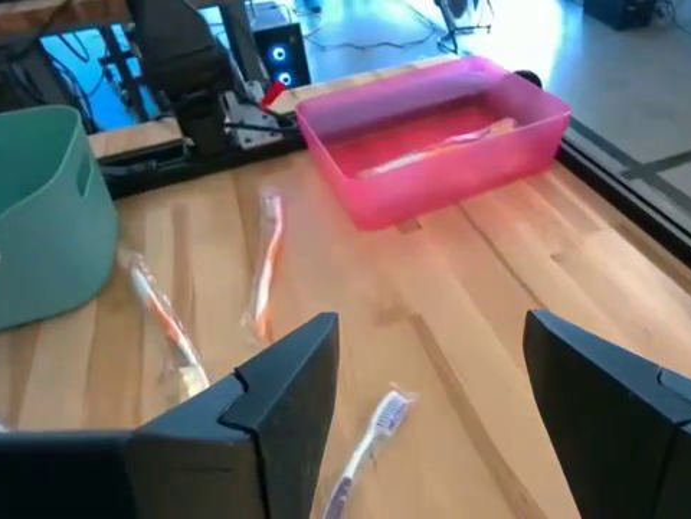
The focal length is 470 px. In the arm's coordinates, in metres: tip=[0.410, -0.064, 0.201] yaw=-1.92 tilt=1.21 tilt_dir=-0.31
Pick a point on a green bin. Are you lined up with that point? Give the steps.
Green bin: pixel (28, 209)
Where the gripper would land if it went straight down: below the image
Offset right in the image: about -0.291 m
Offset up in the image: about 0.205 m
Image right, in the arm's axes = (cos(yaw), sin(yaw)) = (cos(-1.92), sin(-1.92)) = (-0.342, -0.940)
Image up, in the arm's axes = (-sin(yaw), cos(yaw)) = (0.940, -0.342)
Move = offset right * image right + offset up * image up = -0.291 * (-0.342, -0.940) + 0.205 * (0.940, -0.342) = (0.292, 0.203) m
Goal = tip + move = (0.410, -0.064) + (0.292, 0.203) = (0.702, 0.139) m
Distance to move = sqrt(0.292^2 + 0.203^2) = 0.356 m
Lined up (within 0.02 m)? 0.356 >= 0.02, so no
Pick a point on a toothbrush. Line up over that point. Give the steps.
Toothbrush: pixel (389, 415)
Where the gripper would land if it went straight down: below the image
Offset right in the image: about -0.040 m
Offset up in the image: about 0.096 m
Image right, in the arm's axes = (cos(yaw), sin(yaw)) = (cos(-1.92), sin(-1.92)) = (-0.342, -0.940)
Image up, in the arm's axes = (-sin(yaw), cos(yaw)) = (0.940, -0.342)
Move = offset right * image right + offset up * image up = -0.040 * (-0.342, -0.940) + 0.096 * (0.940, -0.342) = (0.104, 0.005) m
Goal = tip + move = (0.410, -0.064) + (0.104, 0.005) = (0.514, -0.059) m
Distance to move = sqrt(0.104^2 + 0.005^2) = 0.104 m
Lined up already (within 0.02 m)? 0.104 >= 0.02, so no
